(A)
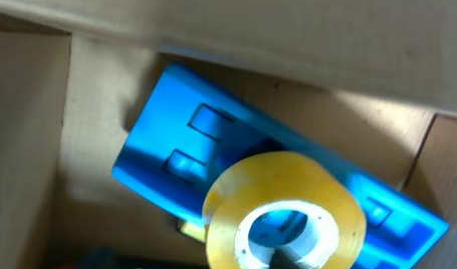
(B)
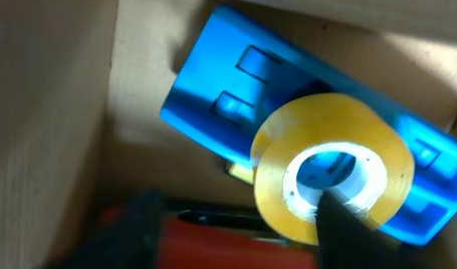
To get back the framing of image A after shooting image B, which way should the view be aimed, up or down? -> up
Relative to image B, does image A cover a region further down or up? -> up
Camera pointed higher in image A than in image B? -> yes
